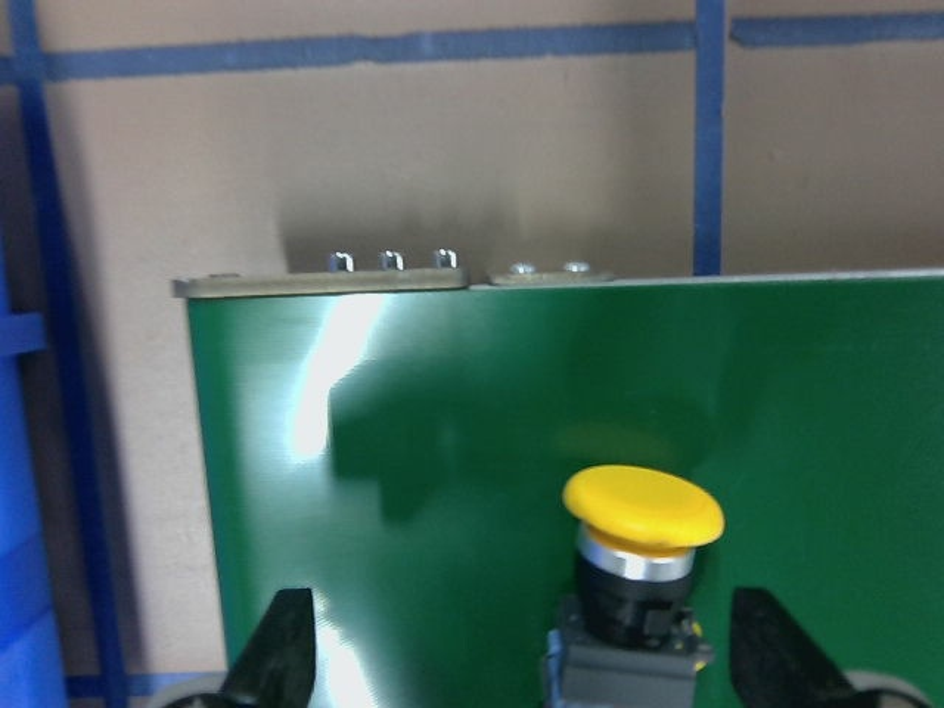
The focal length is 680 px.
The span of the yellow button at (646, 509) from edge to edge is 2.3cm.
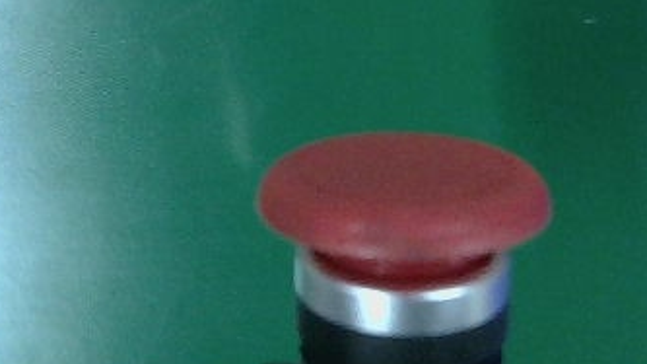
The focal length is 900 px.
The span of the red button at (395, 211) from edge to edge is 4.3cm.
